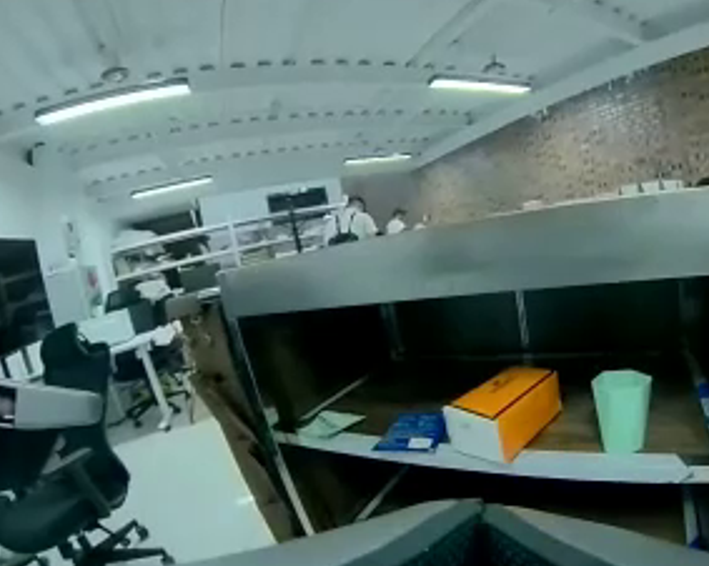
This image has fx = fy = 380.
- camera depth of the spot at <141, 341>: 3.17m
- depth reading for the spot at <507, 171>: 4.57m
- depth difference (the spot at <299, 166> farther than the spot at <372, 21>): 2.79m
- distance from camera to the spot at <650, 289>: 0.59m
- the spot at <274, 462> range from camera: 0.72m
